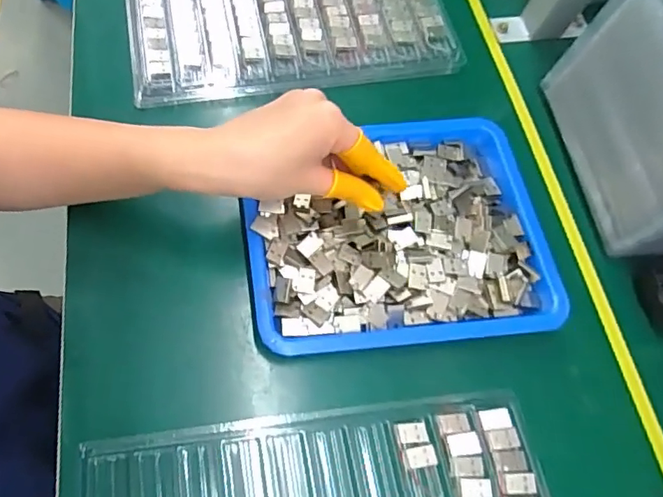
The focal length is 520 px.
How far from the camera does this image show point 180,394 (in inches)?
13.90

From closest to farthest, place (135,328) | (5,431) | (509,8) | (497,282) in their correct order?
(5,431) → (135,328) → (497,282) → (509,8)

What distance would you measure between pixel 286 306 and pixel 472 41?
0.320 meters

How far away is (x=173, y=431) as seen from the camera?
340 mm

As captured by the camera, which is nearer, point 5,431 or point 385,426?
point 5,431

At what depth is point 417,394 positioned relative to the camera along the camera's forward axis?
38.5 cm

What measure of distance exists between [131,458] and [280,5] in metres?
0.399

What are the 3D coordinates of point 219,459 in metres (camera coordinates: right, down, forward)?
(-0.075, 0.137, 0.340)

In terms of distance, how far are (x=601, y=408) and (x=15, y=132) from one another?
1.475 ft

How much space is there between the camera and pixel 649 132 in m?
0.403

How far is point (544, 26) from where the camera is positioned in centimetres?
50.9

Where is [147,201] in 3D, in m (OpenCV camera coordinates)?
(-0.158, -0.040, 0.417)

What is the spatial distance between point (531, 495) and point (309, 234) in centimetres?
21.3

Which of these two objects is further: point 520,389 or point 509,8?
point 509,8

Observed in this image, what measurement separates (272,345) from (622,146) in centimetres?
29.6

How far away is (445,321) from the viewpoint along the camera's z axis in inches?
15.38

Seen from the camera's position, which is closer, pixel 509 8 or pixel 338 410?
pixel 338 410

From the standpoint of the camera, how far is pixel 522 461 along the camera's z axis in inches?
14.80

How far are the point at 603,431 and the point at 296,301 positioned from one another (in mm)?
227

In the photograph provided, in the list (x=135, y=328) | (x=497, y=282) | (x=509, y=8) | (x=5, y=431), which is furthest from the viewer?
(x=509, y=8)

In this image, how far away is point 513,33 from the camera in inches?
20.39

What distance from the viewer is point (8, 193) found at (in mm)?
329

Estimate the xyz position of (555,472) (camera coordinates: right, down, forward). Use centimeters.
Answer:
(14.0, 14.5, 39.0)
